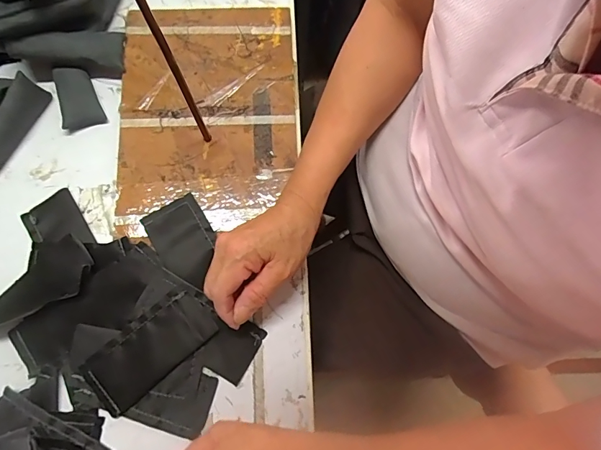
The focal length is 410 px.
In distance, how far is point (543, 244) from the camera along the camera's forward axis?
0.748ft

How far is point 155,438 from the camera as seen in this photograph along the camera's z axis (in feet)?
1.13

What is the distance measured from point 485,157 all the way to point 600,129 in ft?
0.20

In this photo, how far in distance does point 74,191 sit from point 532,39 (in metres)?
0.40

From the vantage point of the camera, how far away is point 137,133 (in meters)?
0.40

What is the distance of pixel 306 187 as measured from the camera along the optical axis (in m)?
0.35

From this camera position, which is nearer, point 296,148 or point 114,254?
point 114,254

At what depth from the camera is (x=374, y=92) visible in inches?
14.20

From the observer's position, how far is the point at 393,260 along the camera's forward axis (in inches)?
16.38

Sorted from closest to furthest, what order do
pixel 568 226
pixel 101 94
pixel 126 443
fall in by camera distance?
pixel 568 226, pixel 126 443, pixel 101 94

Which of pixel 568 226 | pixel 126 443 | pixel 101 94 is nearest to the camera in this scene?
pixel 568 226

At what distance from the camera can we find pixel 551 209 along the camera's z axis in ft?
0.72

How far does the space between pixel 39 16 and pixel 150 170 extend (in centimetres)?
17.8

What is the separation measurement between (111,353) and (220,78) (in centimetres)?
29.1

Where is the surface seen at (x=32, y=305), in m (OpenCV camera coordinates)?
(-0.236, 0.071, 0.344)

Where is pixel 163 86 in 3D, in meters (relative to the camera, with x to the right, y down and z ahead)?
(-0.143, -0.144, 0.415)

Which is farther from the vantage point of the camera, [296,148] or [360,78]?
[296,148]

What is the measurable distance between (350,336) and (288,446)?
191mm

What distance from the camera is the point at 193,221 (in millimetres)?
382

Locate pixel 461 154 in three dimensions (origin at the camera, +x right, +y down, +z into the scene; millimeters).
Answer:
(99, -43, 257)

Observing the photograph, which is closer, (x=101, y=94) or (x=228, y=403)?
(x=228, y=403)

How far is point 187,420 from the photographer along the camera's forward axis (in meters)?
0.35

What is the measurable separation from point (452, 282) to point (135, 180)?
12.47 inches
